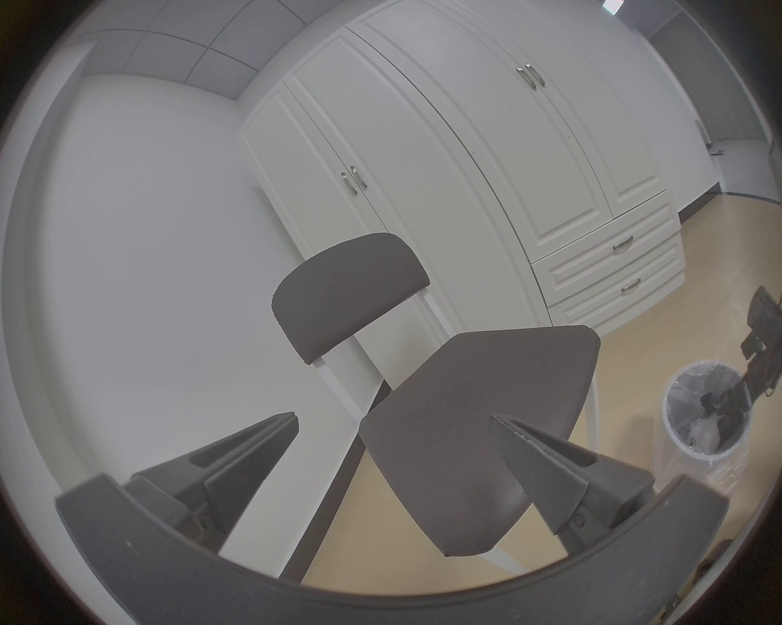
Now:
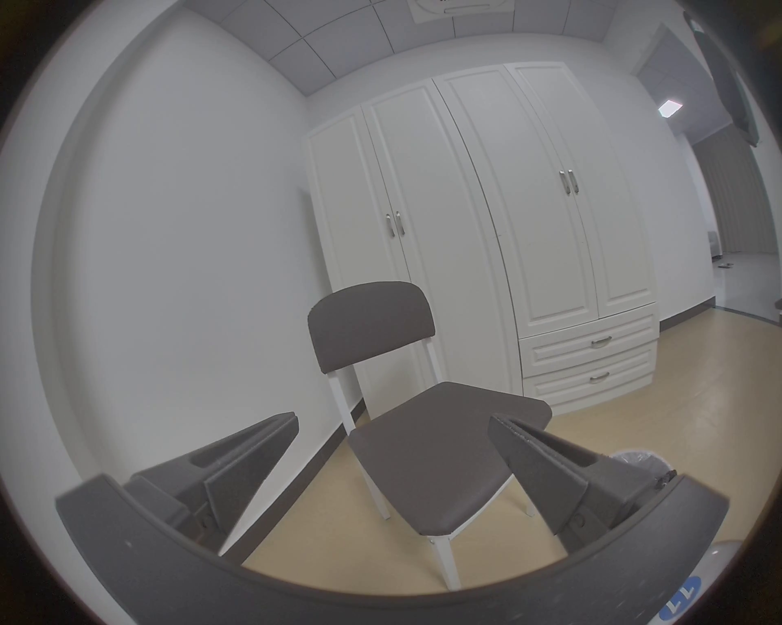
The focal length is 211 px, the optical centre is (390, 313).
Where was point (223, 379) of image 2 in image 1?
[227, 400]
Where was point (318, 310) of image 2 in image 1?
[282, 292]
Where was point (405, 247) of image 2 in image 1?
[372, 200]
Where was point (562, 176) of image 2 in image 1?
[521, 72]
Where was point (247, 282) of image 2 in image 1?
[223, 295]
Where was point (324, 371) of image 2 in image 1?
[307, 361]
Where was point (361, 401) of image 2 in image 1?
[383, 380]
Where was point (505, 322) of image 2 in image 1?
[509, 249]
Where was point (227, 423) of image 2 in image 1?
hidden
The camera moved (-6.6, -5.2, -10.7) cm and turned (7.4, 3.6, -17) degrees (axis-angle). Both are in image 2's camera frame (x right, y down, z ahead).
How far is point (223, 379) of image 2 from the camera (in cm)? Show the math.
Match in image 1: (227, 400)
Lens distortion: too large to triangulate
Depth ≈ 61.7 cm
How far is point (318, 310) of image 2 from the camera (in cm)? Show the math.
Match in image 1: (282, 292)
Lens distortion: too large to triangulate
Depth ≈ 52.1 cm
